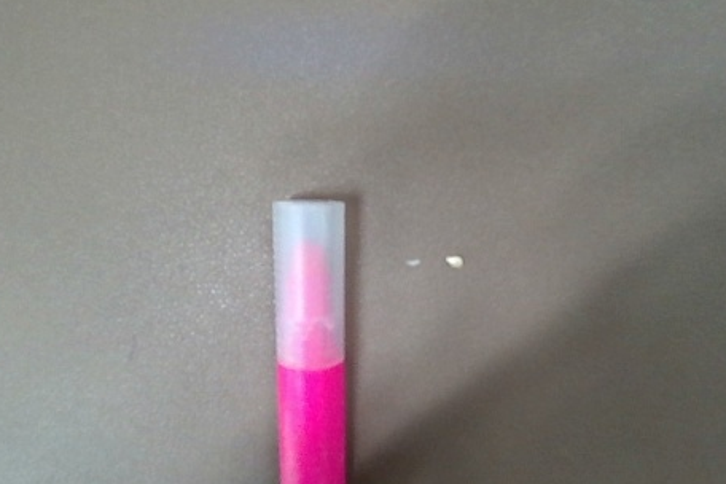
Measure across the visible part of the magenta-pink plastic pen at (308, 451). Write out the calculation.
True size: about 1.6 cm
Opposite edges: (279, 452), (347, 451)
Size in the image = sqrt((347 - 279)^2 + (452 - 451)^2) = 68 px
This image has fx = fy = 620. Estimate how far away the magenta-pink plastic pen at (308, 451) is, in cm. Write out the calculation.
Distance = focal length * true size / size in the image = 620 * 1.6 / 68 = 14.6 cm
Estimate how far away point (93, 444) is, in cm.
16.1
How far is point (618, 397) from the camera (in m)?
0.136
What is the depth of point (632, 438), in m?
0.137
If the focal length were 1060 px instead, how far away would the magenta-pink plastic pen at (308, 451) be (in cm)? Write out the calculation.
Distance = focal length * true size / size in the image = 1060 * 1.6 / 68 = 24.9 cm
